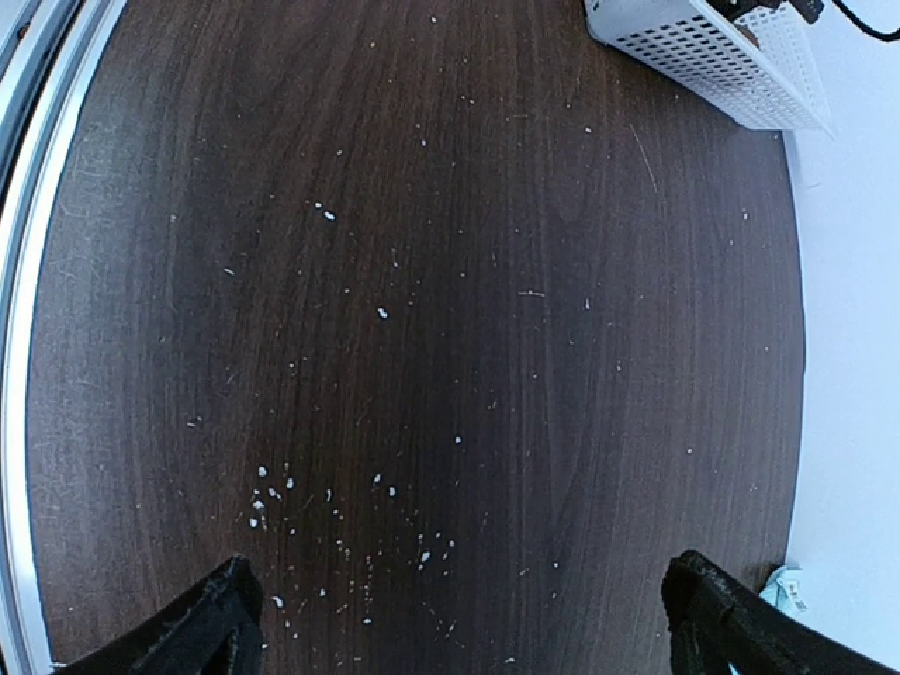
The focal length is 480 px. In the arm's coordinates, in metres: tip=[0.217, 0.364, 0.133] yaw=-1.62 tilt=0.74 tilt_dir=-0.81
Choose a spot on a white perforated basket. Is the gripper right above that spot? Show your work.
White perforated basket: pixel (767, 85)
Going straight down, the gripper lands at: (316, 485)
Offset right in the image ≈ 0.338 m
Offset up in the image ≈ 0.288 m
Image right, in the arm's axes = (cos(yaw), sin(yaw)) = (cos(-1.62), sin(-1.62)) = (-0.049, -0.999)
Image up, in the arm's axes = (-sin(yaw), cos(yaw)) = (0.999, -0.049)
Move = offset right · image right + offset up · image up = 0.338 · (-0.049, -0.999) + 0.288 · (0.999, -0.049) = (0.271, -0.352) m
Target = tip + move = (0.217, 0.364) + (0.271, -0.352) = (0.488, 0.012) m
Length of the move = √(0.271² + (-0.352)²) = 0.444 m
Lined up (within 0.02 m)? 0.444 ≥ 0.02, so no
